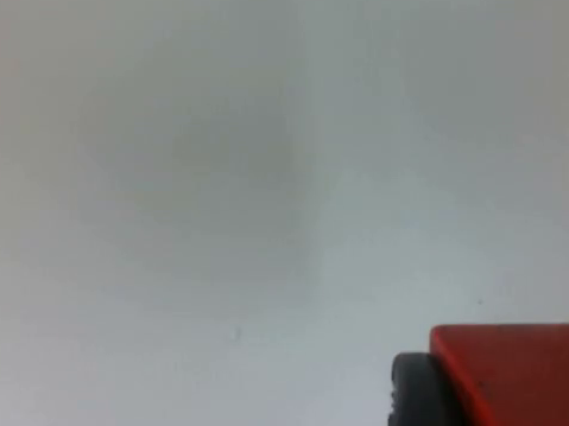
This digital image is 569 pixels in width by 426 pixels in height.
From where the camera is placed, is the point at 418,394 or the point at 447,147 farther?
the point at 447,147

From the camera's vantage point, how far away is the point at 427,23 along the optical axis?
0.789 feet

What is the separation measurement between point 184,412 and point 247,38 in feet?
0.392

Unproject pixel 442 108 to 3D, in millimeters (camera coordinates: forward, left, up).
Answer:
(244, -53, 35)

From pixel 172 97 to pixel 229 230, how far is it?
4.5 cm

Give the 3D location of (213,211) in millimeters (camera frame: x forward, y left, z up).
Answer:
(230, 22, 0)

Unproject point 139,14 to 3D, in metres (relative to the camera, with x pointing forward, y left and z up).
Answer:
(0.221, 0.044, 0.060)

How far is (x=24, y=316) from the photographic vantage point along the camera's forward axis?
8.71 inches

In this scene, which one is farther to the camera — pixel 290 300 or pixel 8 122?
pixel 290 300

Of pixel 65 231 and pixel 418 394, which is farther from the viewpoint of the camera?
pixel 65 231

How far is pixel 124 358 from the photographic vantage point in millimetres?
228

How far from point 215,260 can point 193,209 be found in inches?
0.70

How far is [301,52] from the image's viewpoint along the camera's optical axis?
23.2cm

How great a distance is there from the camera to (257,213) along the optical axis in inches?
9.19

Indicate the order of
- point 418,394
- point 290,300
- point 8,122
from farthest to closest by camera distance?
point 290,300 > point 8,122 > point 418,394

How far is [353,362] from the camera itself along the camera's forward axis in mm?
244

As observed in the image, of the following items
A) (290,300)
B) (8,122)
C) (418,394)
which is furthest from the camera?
(290,300)

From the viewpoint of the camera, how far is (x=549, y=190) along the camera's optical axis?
25.4 centimetres

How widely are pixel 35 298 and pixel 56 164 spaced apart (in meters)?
0.040

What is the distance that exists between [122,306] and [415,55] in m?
0.124

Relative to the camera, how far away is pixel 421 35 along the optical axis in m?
0.240

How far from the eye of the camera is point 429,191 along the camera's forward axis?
24.5 cm

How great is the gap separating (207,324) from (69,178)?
6.2 centimetres
